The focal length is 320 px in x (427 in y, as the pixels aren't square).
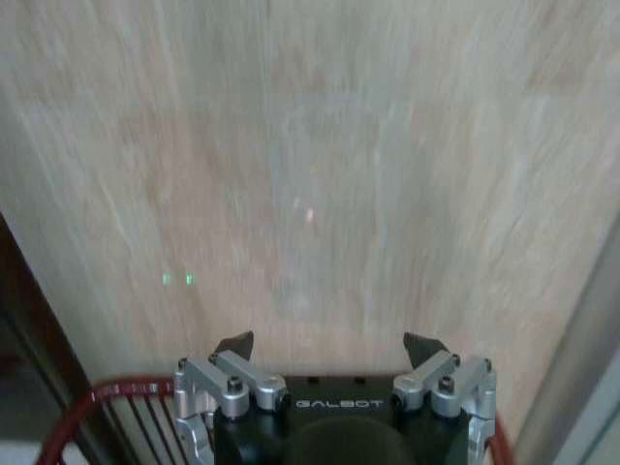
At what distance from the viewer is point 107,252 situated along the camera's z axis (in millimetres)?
326

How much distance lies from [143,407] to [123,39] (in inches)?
11.69

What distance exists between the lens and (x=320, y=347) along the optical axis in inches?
13.68

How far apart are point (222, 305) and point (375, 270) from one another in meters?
0.166

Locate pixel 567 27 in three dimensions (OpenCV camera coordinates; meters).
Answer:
(0.168, -0.104, 0.207)

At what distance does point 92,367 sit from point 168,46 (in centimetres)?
29.1

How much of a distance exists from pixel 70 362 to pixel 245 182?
0.831 ft

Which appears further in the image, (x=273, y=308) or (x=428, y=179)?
(x=273, y=308)

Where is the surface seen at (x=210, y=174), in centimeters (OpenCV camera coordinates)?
(-9.0, -4.2, 27.8)

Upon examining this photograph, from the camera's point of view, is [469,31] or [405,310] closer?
[469,31]

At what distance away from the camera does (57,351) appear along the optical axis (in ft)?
1.085

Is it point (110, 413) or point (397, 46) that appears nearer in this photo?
point (397, 46)

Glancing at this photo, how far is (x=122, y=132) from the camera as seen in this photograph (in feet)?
0.880

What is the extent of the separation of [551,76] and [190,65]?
0.263 metres

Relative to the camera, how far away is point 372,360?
346 mm

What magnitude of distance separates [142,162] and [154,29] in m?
0.088

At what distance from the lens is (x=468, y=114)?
0.238 meters

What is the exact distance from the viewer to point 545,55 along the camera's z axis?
0.705 feet

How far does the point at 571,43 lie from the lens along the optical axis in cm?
21.0

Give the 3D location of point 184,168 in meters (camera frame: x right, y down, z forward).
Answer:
(-0.113, -0.047, 0.277)

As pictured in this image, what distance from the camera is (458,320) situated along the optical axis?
0.321 meters
